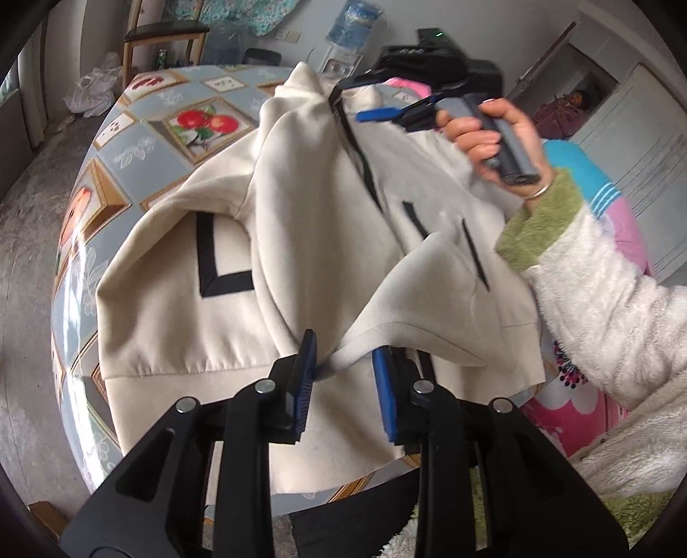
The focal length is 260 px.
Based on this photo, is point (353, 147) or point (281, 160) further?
point (353, 147)

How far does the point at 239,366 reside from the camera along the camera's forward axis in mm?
158

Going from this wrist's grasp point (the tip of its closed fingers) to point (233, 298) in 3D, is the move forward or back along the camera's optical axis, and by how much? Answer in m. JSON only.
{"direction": "forward", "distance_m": 0.042}

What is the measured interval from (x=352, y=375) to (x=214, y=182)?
18.2cm

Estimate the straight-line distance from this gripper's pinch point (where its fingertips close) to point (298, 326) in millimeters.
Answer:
45

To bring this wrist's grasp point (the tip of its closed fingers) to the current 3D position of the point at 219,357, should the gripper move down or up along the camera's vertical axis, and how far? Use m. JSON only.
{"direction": "down", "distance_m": 0.022}

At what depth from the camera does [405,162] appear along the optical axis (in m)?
0.370

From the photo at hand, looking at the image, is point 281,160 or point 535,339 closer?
point 281,160

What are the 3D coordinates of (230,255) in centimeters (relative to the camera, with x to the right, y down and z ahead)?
(-8.7, -1.3, 18.7)

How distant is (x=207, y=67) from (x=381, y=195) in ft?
1.462

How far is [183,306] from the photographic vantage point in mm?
156

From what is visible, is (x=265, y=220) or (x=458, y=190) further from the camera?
(x=458, y=190)

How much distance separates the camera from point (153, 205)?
0.186 meters

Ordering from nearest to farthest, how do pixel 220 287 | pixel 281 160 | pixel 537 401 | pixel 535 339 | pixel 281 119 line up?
1. pixel 220 287
2. pixel 281 160
3. pixel 281 119
4. pixel 535 339
5. pixel 537 401

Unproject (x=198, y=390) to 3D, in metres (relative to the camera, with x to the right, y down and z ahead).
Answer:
(-0.092, 0.074, 0.135)

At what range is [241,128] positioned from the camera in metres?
0.284

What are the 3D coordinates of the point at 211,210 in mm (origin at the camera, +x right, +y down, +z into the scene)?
(-105, -49, 185)

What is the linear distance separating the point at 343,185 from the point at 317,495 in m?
0.285

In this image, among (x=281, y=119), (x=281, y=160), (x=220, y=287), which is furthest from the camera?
(x=281, y=119)

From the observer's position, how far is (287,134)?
0.755 ft

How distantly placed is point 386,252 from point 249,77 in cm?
42.5

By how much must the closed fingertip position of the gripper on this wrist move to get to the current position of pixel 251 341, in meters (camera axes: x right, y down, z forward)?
(-0.063, 0.012, 0.036)

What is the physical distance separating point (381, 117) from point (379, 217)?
0.144 metres

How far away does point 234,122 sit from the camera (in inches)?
11.29

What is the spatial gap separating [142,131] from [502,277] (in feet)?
1.707

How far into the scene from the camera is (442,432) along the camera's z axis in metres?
0.055

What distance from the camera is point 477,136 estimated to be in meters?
0.203
